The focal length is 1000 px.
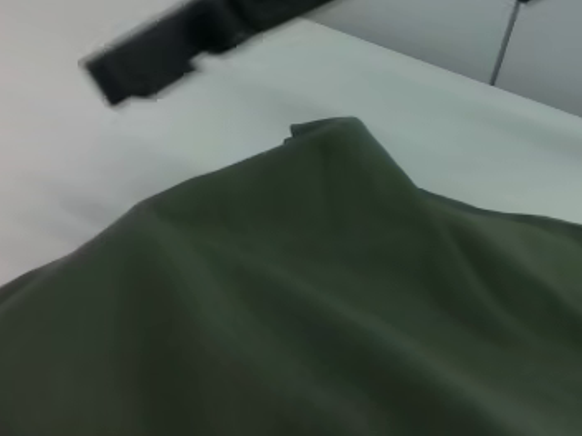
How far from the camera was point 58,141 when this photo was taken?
47.5cm

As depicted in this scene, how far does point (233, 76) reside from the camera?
2.169 feet

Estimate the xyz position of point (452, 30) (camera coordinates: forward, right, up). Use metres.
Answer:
(0.889, 0.144, 0.168)

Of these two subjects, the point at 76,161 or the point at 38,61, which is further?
the point at 38,61

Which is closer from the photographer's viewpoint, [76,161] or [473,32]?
[76,161]

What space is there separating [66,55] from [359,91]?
8.07 inches

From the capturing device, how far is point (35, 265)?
1.173ft

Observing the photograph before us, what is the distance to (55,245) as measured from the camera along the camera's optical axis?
1.233ft

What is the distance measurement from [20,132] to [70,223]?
0.097 m

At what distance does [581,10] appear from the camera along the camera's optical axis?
2.734 feet

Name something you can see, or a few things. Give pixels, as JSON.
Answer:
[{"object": "cloth", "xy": [386, 379]}]

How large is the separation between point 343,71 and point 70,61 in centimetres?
22.5

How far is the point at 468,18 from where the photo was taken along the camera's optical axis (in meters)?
0.879

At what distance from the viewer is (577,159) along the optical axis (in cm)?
68.2

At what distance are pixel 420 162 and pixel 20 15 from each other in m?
0.284

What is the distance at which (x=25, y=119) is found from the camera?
0.491 m

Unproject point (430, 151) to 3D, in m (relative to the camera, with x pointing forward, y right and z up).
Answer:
(0.608, 0.085, 0.041)
